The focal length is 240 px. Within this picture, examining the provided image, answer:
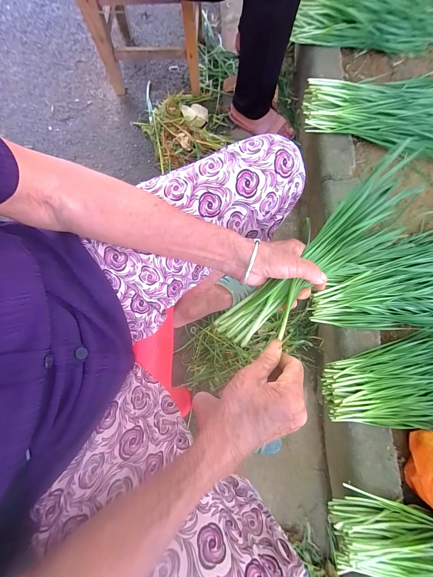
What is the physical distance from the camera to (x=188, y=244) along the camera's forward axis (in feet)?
0.89

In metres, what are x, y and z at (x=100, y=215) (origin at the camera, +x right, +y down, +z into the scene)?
(-0.126, -0.079, 0.256)

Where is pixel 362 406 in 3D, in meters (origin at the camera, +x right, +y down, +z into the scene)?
(0.278, 0.226, 0.451)

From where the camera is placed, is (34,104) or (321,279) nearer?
(321,279)

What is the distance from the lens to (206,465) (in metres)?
0.20

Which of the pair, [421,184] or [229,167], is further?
[421,184]

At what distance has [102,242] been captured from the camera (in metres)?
0.29

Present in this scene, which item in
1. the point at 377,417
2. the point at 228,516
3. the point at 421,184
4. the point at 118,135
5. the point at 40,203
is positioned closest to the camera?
the point at 40,203

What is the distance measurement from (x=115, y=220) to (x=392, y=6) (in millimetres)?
975

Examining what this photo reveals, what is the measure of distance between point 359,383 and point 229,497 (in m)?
0.32

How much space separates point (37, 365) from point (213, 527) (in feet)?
0.79

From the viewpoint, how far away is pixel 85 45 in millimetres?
833

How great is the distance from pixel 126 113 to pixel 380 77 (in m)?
0.77

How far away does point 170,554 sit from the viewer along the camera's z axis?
0.722 feet

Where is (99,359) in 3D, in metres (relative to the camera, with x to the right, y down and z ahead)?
(-0.131, 0.079, 0.264)

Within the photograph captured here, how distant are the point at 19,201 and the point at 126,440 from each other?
274mm

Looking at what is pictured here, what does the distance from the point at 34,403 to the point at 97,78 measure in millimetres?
1067

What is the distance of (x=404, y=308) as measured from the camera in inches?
20.70

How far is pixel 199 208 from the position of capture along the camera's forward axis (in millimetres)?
294

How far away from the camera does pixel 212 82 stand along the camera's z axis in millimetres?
793

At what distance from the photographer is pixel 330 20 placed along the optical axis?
2.075 feet

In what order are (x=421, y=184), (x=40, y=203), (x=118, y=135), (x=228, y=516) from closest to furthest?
1. (x=40, y=203)
2. (x=228, y=516)
3. (x=421, y=184)
4. (x=118, y=135)
